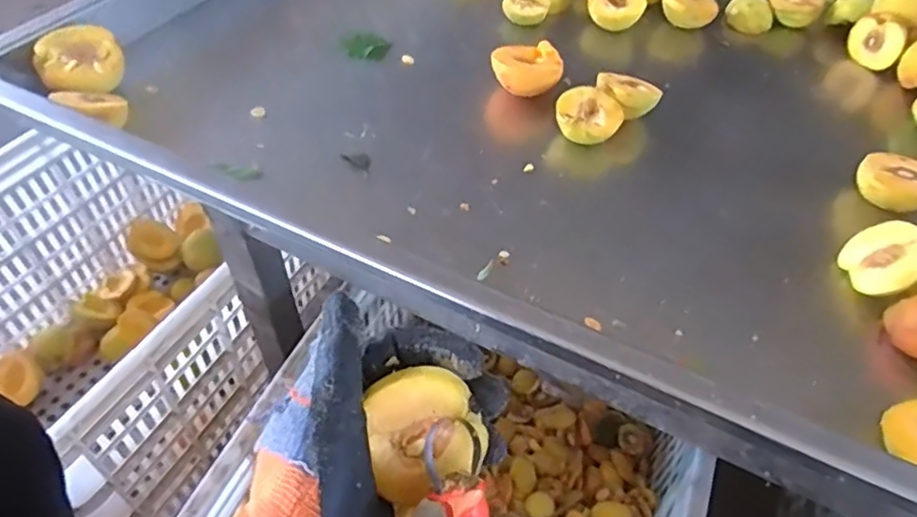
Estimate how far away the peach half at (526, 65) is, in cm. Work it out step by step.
Endpoints: (491, 66), (564, 66)
True size ≈ 7.4 cm
Size in the image = 564 - 491 = 73 px
Focal length ≈ 620 px
Depth = focal length · true size / size in the image = 620 · 7.4 / 73 = 62.8 cm
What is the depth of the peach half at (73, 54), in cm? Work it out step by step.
Endpoints: (32, 58), (124, 58)
True size ≈ 8.6 cm
Size in the image = 124 - 32 = 92 px
Depth = focal length · true size / size in the image = 620 · 8.6 / 92 = 58.0 cm
